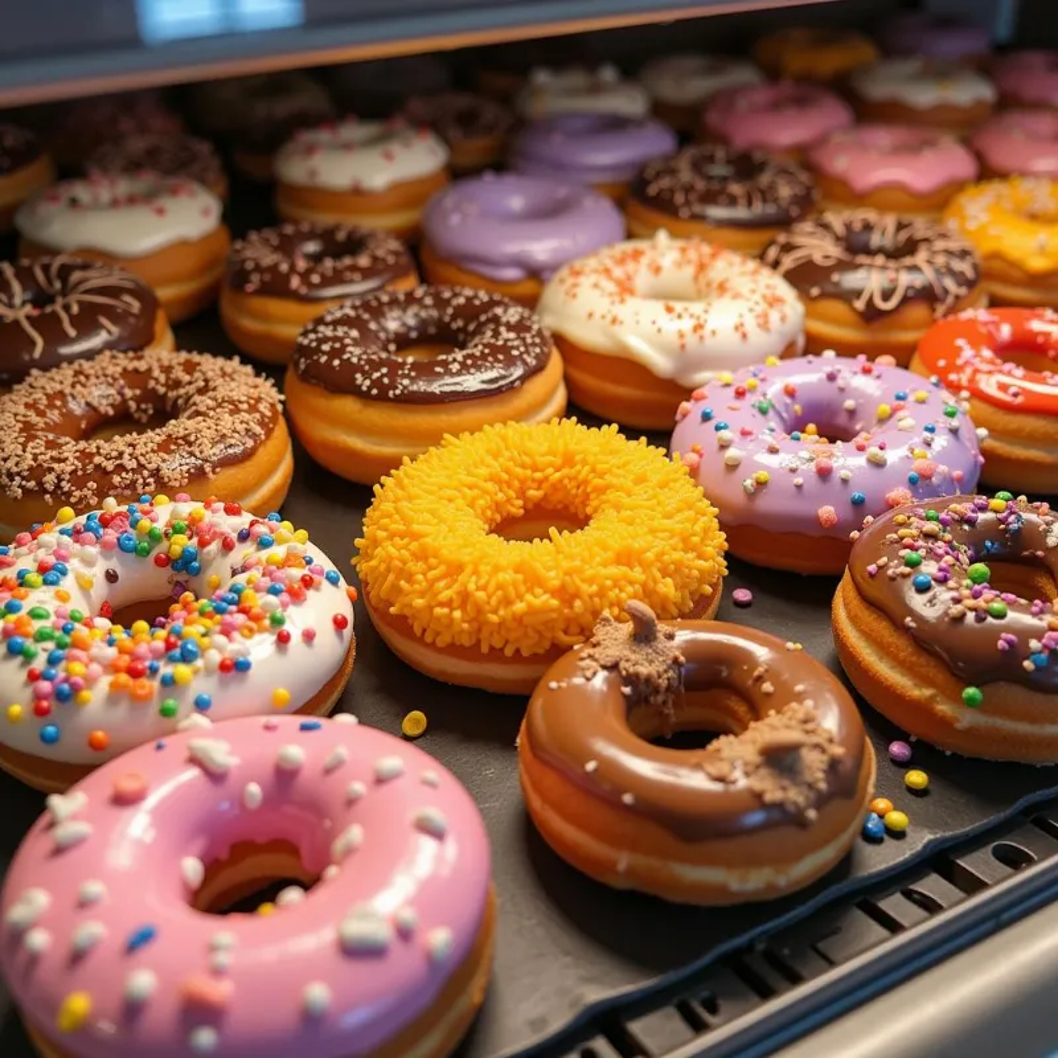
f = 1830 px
how far is the lavender frosted donut at (820, 454) from the chocolate glazed donut at (712, 788) in real life
A. 264 millimetres B. 145 millimetres

B. 145 millimetres

how far is the white glazed donut with orange sprinkles at (664, 324) from the donut at (530, 549) in real life
A. 90 millimetres B. 60 millimetres C. 136 millimetres D. 40 millimetres

C. 136 millimetres

how far is the chocolate frosted donut at (423, 322) from the spot at pixel (627, 636) in real life
A. 109 millimetres B. 317 millimetres C. 186 millimetres

C. 186 millimetres

how far is the spot at pixel (57, 221) from the spot at pixel (23, 351) in real life
A. 395 millimetres B. 102 millimetres C. 252 millimetres D. 160 millimetres

B. 102 millimetres

closest to cam between the white glazed donut with orange sprinkles at (664, 324) and the chocolate glazed donut at (712, 788)?
A. the white glazed donut with orange sprinkles B. the chocolate glazed donut

B. the chocolate glazed donut

